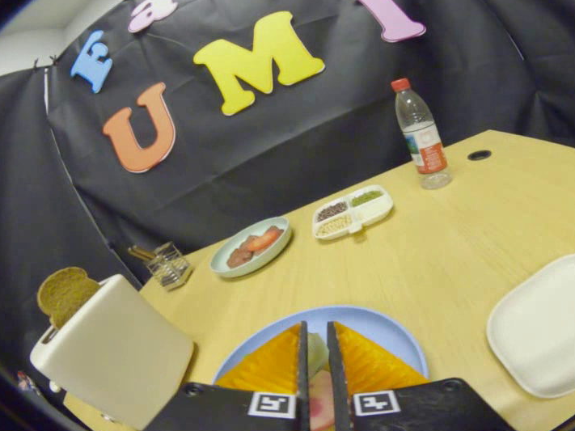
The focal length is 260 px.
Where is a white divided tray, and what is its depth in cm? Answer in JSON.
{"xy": [367, 213], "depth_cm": 48.3}
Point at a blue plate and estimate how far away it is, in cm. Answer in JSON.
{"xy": [385, 331], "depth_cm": 20.1}
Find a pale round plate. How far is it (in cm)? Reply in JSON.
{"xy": [260, 226], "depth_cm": 65.7}
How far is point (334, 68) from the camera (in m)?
0.69
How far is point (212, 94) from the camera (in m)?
0.72
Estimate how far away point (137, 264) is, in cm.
83.7
